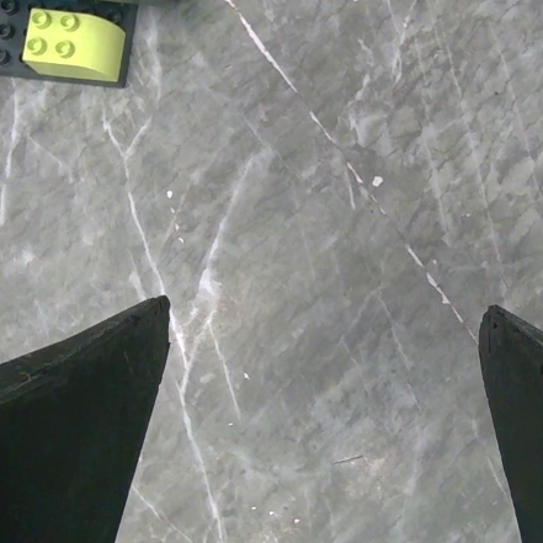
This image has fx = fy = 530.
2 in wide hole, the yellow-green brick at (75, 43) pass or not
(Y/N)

Y

